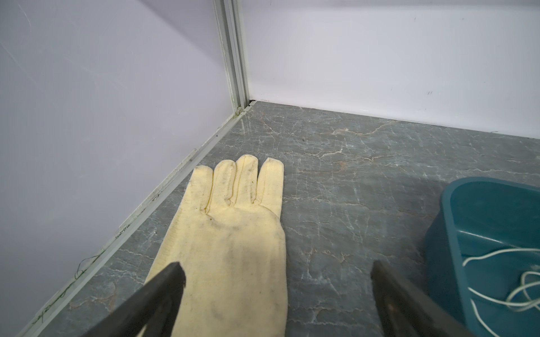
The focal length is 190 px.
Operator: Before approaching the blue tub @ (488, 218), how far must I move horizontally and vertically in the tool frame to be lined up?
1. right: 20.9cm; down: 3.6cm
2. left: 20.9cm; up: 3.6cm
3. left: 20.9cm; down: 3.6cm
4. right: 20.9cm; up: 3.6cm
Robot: 1
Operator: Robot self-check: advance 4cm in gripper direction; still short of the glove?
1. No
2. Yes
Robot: 2
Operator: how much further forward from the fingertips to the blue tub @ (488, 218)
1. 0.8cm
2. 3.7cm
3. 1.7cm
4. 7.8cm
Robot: 4
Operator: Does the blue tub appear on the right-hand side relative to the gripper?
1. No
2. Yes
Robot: 2
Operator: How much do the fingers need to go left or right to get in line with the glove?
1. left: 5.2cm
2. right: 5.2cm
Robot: 1
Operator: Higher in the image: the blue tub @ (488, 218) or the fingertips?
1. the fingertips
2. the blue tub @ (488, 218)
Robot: 2
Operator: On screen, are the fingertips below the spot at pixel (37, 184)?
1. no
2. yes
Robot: 2
